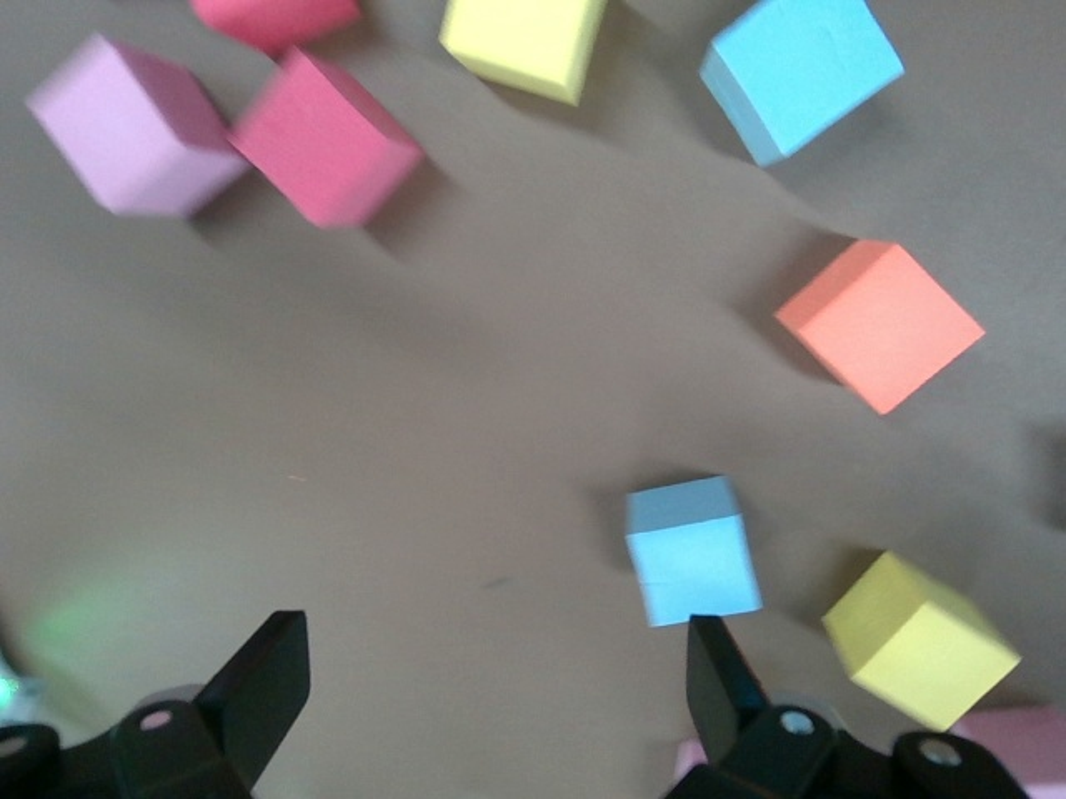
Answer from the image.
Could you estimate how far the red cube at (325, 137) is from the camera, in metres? 0.321
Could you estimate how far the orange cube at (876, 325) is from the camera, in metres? 0.309
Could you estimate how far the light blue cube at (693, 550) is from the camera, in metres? 0.352
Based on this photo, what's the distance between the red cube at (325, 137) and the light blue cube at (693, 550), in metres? 0.288
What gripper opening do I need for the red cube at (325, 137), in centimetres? 8.6
